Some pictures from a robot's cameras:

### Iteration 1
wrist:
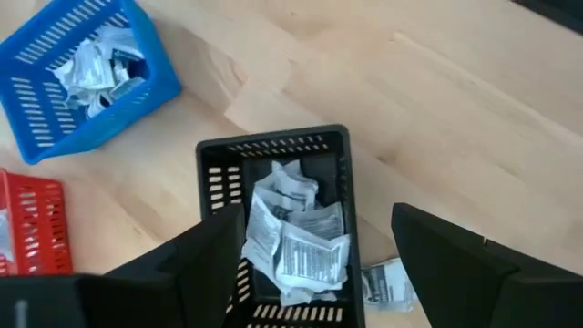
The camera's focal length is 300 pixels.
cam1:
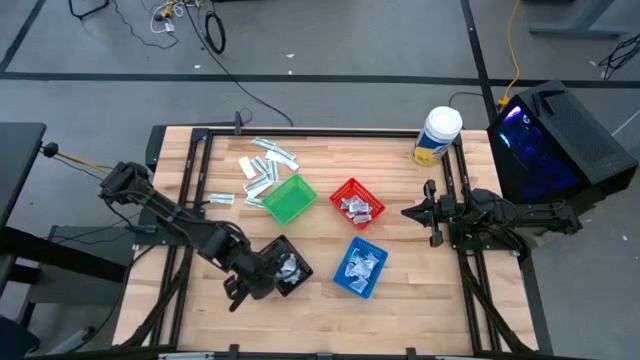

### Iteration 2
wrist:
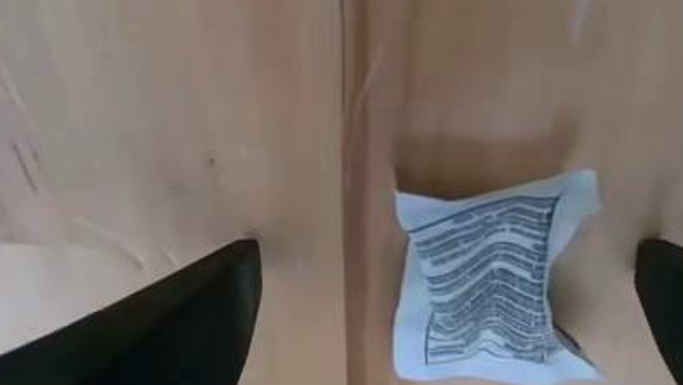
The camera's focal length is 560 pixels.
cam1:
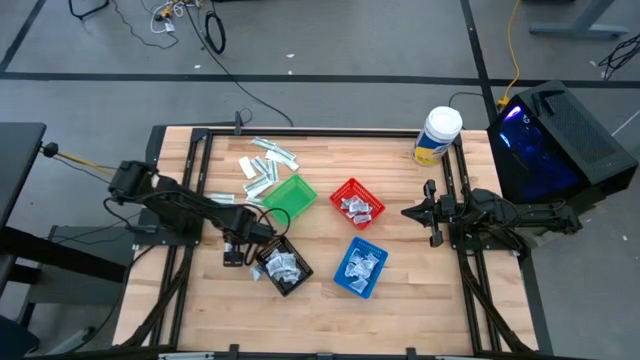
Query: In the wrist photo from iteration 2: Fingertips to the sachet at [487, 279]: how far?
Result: roughly 7 mm
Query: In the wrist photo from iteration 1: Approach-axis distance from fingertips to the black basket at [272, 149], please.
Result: roughly 130 mm
